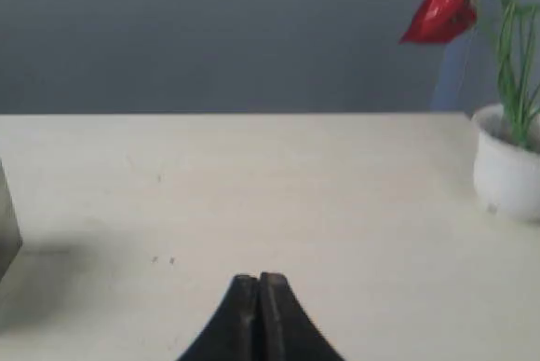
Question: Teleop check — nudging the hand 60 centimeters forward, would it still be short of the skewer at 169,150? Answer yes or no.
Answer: I can't see the skewer here.

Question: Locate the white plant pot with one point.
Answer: 514,171

